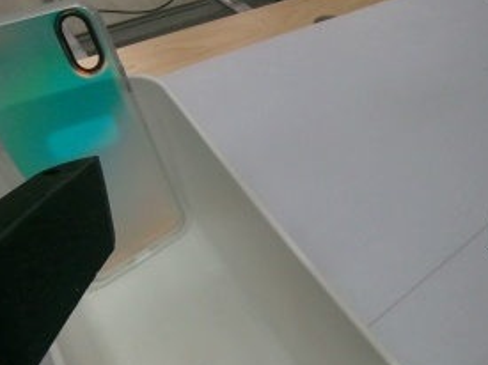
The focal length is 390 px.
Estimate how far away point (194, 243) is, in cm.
26.2
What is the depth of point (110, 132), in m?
0.218
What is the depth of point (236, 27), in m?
0.482
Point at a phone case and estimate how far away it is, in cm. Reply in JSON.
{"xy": [50, 105], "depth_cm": 19.4}
